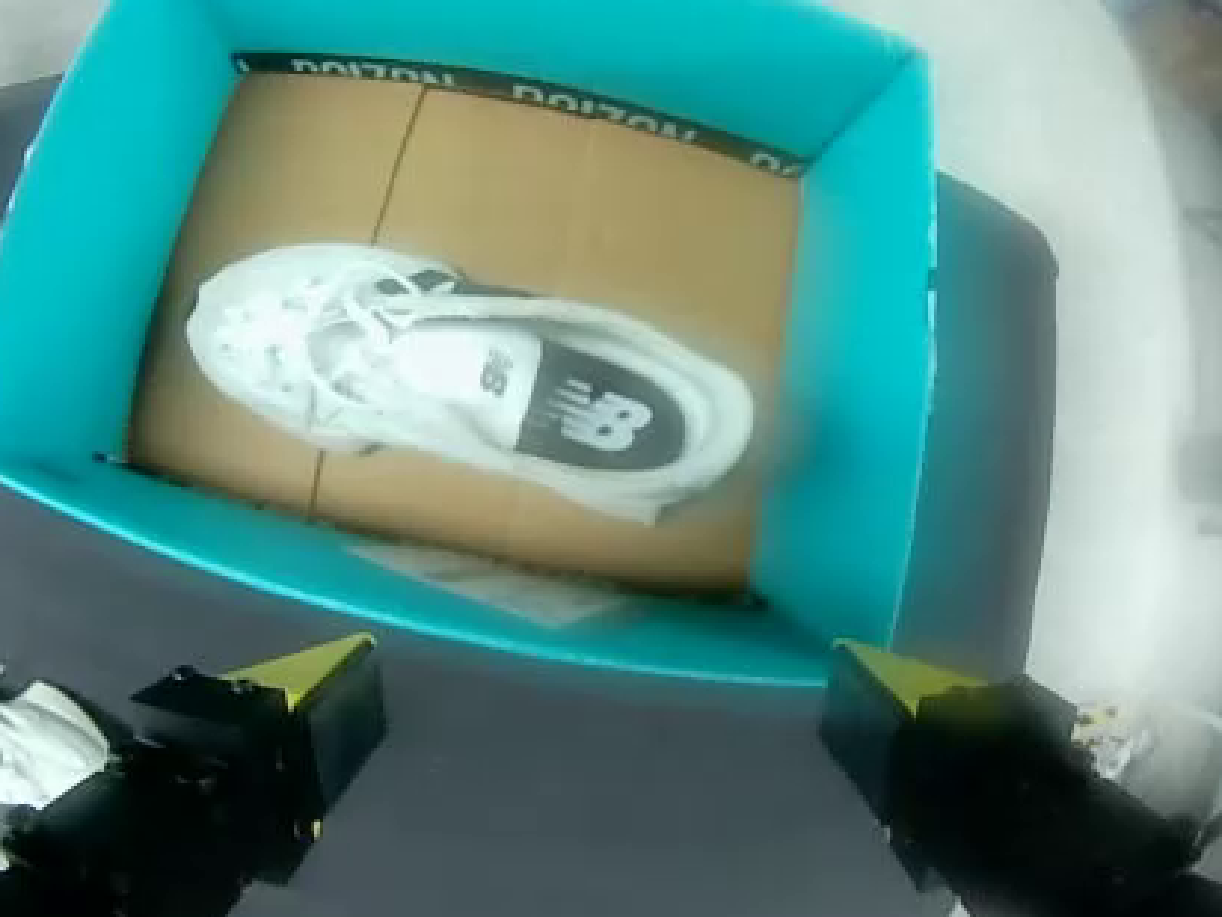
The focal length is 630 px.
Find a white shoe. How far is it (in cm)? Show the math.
Pixel: (357, 348)
Edge pixels: (450, 459), (489, 289)
Size in the image = √((489 − 450)² + (459 − 289)²) = 174 px
Physical size ≈ 7.4 cm
Depth = focal length × physical size ÷ size in the image = 630 × 7.4 ÷ 174 = 26.8 cm
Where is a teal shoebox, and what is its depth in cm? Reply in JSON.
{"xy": [642, 31], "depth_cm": 27.2}
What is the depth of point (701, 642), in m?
0.241
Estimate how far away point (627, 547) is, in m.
0.348
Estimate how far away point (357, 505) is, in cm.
32.9
